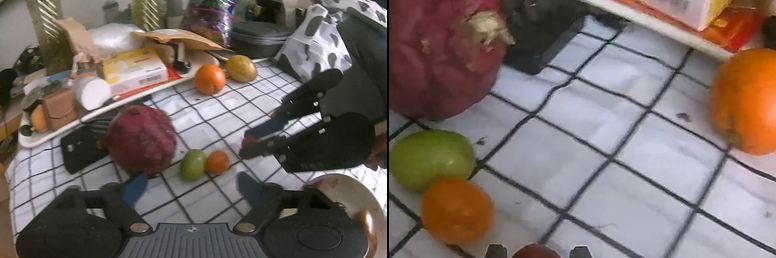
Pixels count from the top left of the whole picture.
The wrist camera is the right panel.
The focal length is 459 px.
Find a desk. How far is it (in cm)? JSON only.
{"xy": [666, 186], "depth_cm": 20.6}
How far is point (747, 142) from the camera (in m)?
0.20
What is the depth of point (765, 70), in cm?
19.5
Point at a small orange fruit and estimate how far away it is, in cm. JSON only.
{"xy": [456, 210], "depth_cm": 17.5}
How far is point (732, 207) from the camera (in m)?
0.20
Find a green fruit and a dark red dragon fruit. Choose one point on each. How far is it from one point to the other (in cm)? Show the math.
Green fruit: at (432, 159), depth ≈ 18.9 cm
Dark red dragon fruit: at (428, 40), depth ≈ 18.4 cm
Difference in the image plane ≈ 5.0 cm
Depth difference = 18.9 - 18.4 = 0.5 cm
Straight-line distance = √(difference in the image plane² + depth difference²) = √(5.0² + 0.5²) = 5.0 cm
